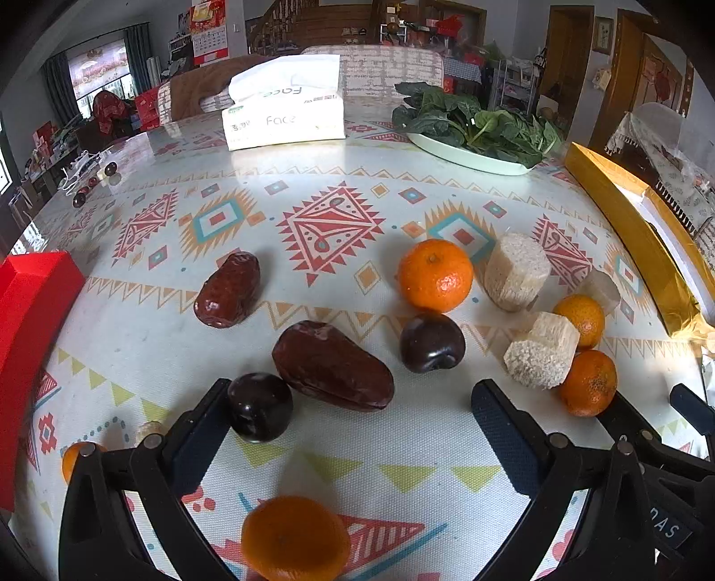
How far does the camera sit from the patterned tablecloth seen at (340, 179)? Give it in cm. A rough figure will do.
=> 21 centimeters.
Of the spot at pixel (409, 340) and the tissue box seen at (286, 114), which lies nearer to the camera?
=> The closer one is the spot at pixel (409, 340).
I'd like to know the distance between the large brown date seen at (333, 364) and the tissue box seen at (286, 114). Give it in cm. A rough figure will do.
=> Looks like 27 centimeters.
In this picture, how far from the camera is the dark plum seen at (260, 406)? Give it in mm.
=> 86 millimeters, roughly.
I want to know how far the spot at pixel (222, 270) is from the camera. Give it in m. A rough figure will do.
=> The spot at pixel (222, 270) sits about 0.12 meters away.
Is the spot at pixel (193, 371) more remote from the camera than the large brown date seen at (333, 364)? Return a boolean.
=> True
